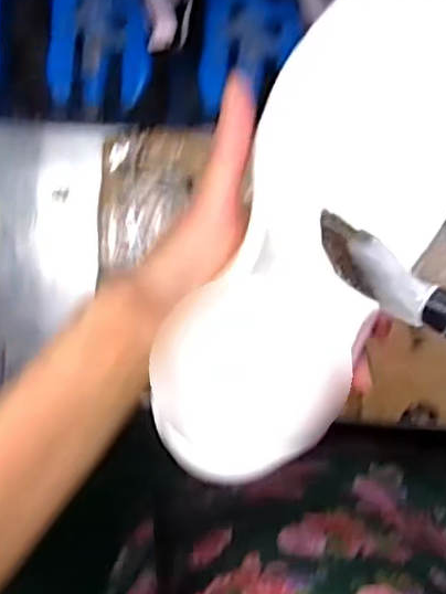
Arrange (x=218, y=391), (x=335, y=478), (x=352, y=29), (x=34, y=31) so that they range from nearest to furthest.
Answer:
(x=352, y=29) < (x=218, y=391) < (x=335, y=478) < (x=34, y=31)

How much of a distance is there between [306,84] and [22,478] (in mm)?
214

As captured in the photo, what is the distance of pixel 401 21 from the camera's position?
0.946ft

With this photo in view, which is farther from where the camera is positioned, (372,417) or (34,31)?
(34,31)

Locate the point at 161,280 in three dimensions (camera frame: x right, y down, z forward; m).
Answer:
(-0.027, -0.006, 0.336)

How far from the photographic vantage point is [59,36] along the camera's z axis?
2.241 feet

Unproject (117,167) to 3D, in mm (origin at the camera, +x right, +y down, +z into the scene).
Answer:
(-87, -106, 633)

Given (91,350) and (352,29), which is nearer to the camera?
(352,29)

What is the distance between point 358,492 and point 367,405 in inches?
3.12

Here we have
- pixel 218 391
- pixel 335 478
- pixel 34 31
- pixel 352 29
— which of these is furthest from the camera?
pixel 34 31

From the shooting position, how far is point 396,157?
12.08 inches

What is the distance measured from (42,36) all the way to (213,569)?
0.48m

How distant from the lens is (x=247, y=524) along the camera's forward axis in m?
0.51

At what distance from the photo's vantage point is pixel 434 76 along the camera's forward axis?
29.4 cm

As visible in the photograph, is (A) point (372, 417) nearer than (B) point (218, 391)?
No

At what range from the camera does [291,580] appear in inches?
16.49

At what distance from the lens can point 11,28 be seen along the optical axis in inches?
27.19

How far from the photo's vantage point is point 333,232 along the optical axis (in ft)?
0.93

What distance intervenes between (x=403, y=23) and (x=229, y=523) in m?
0.36

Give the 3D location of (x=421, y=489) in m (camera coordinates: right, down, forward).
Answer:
(0.175, 0.170, 0.621)

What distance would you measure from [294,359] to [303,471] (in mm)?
263

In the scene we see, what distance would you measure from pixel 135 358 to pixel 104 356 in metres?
0.01

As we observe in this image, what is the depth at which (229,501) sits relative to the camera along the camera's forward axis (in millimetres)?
562
